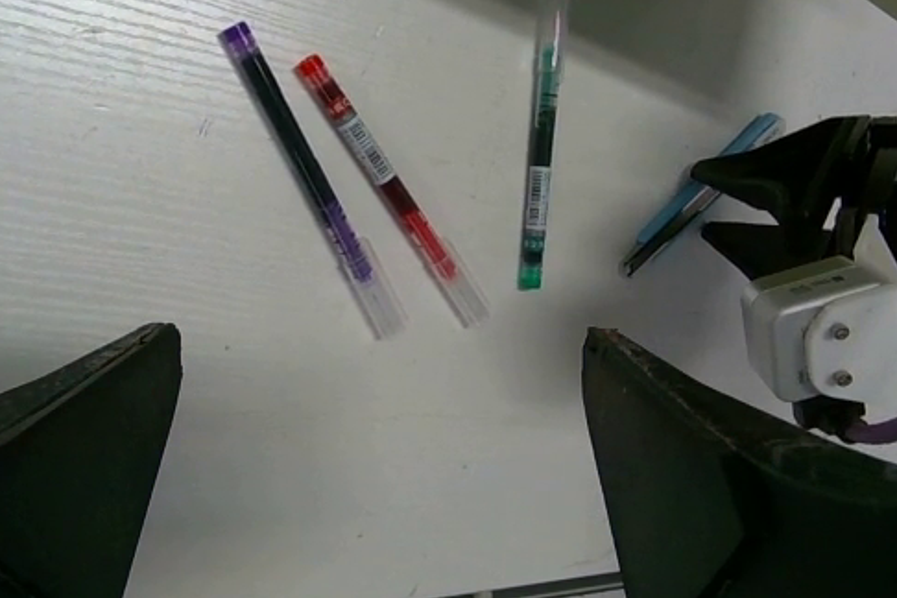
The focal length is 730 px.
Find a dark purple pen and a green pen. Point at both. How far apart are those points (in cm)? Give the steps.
Dark purple pen: at (373, 292), depth ≈ 31.3 cm
Green pen: at (554, 6), depth ≈ 33.8 cm
Offset in the image plane ≈ 15.7 cm
Depth offset = 33.8 - 31.3 = 2.5 cm
Distance = √(offset in the image plane² + depth offset²) = √(15.7² + 2.5²) = 15.9 cm
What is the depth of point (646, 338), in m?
0.40
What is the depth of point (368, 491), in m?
0.33
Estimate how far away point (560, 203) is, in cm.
35.8
